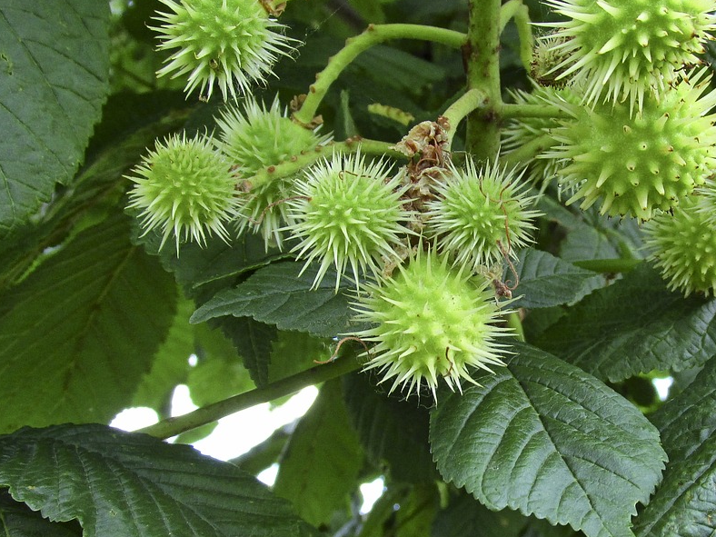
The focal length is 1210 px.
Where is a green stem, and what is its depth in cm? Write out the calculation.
Position in the image: (253, 396)
Opposite edges: (139, 431), (360, 359)
Size in the image = sqrt((360 - 139)^2 + (431 - 359)^2) = 232 px
True size ≈ 6.3 cm
Depth = focal length * true size / size in the image = 1210 * 6.3 / 232 = 32.9 cm
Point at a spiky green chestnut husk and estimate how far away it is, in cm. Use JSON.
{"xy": [642, 148], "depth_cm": 27.3}
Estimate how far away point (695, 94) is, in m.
0.280
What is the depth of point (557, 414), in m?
0.282
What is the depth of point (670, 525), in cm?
27.6
